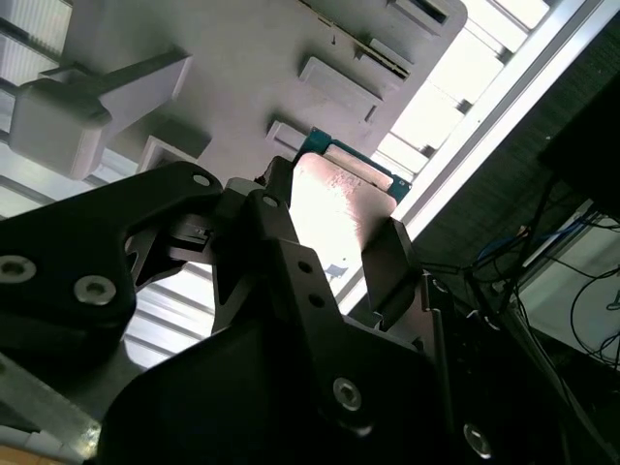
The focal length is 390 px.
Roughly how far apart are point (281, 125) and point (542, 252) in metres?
1.028

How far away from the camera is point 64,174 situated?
0.148 meters

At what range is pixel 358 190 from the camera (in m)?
0.149

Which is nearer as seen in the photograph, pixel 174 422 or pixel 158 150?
pixel 174 422

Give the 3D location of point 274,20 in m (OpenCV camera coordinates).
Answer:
(-0.022, -0.132, 0.241)

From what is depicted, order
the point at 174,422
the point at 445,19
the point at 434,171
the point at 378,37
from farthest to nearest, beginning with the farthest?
1. the point at 434,171
2. the point at 378,37
3. the point at 445,19
4. the point at 174,422

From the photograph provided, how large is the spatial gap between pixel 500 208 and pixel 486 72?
110.1 cm

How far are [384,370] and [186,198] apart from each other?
0.064 metres

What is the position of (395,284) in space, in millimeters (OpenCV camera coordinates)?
(30, 19, 133)

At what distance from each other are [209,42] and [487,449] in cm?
26.1

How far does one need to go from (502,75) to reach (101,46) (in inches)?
10.67

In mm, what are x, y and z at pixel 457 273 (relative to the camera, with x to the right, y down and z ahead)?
(509, 151, 1308)

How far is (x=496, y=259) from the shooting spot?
1218 millimetres

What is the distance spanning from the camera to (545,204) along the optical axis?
3.935ft

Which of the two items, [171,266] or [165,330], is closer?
[171,266]

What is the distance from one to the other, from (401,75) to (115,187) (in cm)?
19.8

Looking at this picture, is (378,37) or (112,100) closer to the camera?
(112,100)

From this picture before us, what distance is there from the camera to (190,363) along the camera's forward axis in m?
0.065

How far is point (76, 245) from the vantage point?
0.236 feet

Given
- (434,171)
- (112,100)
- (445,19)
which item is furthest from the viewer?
(434,171)

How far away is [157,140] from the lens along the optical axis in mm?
243

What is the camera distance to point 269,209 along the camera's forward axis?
0.364ft

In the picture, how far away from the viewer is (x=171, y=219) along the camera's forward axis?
0.326 ft
